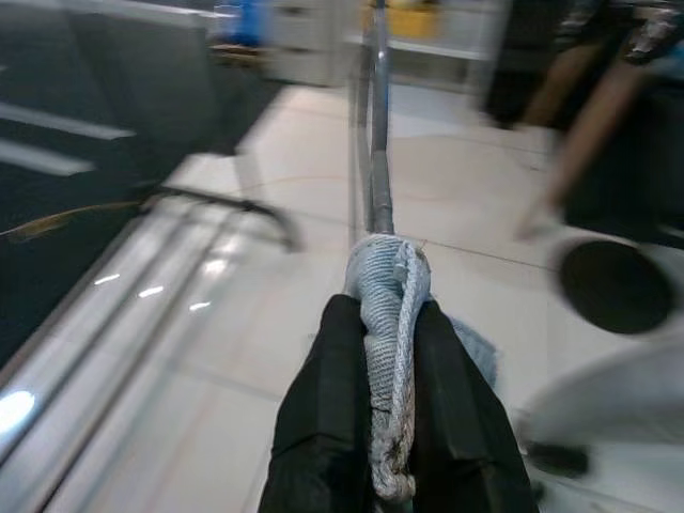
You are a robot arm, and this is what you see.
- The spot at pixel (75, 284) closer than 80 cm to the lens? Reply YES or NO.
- NO
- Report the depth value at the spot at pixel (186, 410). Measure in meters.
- The depth is 0.88 m.
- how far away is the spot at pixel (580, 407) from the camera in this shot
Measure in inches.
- Looks like 20 in.
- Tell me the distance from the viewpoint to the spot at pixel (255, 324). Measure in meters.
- It's 1.00 m away.
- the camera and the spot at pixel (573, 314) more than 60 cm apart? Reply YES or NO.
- YES
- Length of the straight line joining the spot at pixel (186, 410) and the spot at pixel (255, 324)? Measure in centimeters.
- About 23 cm apart.
